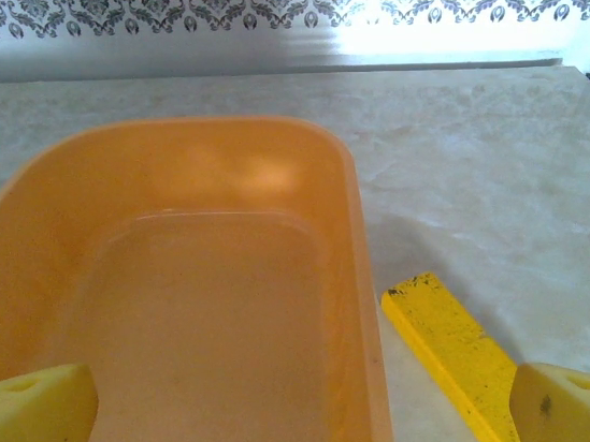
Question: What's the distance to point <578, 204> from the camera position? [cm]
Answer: About 26.3cm.

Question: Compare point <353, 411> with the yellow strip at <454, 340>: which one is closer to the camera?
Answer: Point <353, 411>.

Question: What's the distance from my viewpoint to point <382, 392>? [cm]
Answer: About 11.6cm.

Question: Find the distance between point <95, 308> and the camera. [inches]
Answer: About 8.6in.

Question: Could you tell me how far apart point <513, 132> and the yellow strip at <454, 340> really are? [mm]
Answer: About 213mm.

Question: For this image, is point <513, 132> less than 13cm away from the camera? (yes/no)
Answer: No.

